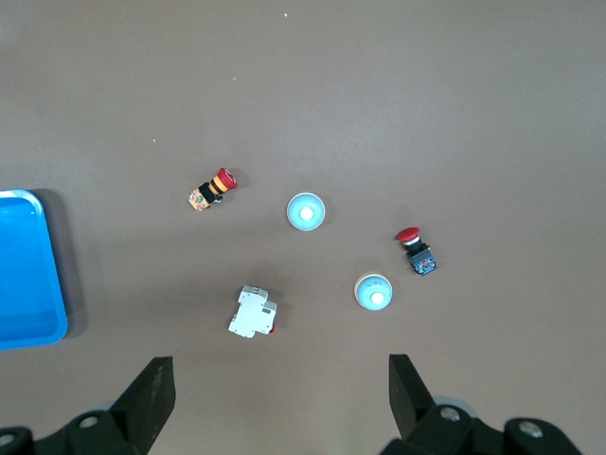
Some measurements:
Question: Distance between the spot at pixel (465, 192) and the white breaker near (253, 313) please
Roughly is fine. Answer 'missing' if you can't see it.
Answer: ~0.41 metres

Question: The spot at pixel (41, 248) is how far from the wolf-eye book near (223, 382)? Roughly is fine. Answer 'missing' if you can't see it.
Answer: missing

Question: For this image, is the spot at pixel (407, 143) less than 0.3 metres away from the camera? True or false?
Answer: false

